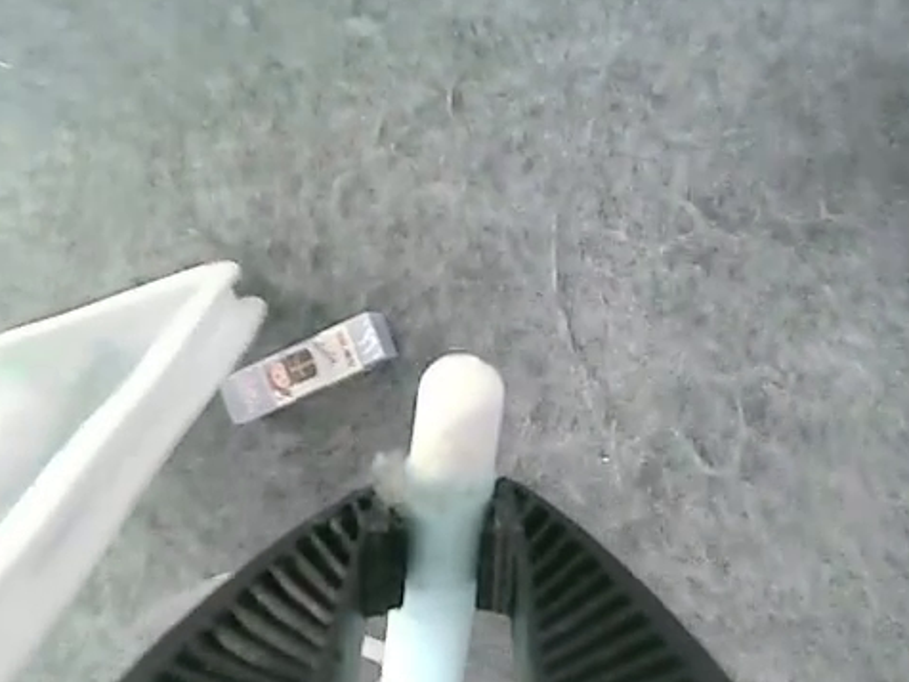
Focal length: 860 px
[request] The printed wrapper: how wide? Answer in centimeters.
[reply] 1.8 centimeters.
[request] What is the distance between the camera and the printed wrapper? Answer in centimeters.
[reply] 29.3 centimeters.
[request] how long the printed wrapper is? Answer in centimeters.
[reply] 6.5 centimeters.
